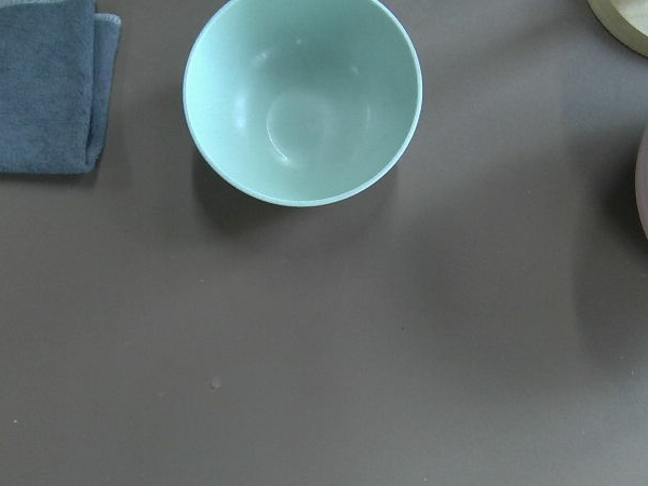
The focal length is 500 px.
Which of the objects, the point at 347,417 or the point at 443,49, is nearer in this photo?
the point at 347,417

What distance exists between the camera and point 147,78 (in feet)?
1.131

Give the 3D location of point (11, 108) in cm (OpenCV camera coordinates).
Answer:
(-20.9, -9.0, 33.5)

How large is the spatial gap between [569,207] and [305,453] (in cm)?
23.3

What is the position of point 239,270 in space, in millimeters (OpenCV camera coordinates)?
(-56, 18, 327)

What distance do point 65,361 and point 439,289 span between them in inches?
9.69

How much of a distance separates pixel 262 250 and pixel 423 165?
4.75 inches

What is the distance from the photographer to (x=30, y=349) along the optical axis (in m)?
0.324

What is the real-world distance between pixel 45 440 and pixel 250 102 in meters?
0.253

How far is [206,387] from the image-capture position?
0.319 metres

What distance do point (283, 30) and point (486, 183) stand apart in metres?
0.163

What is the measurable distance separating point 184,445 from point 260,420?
0.167ft

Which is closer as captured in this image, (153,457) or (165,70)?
(153,457)

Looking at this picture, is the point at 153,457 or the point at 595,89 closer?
the point at 153,457

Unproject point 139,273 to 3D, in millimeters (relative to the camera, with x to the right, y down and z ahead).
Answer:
(-121, 20, 328)

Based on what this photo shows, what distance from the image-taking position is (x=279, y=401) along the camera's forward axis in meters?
0.317

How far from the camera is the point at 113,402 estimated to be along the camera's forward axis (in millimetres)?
319

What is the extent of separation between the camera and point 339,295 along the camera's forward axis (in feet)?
1.063

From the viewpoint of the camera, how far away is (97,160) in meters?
0.338

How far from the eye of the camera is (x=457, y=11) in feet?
1.135

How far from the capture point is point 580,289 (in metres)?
0.321
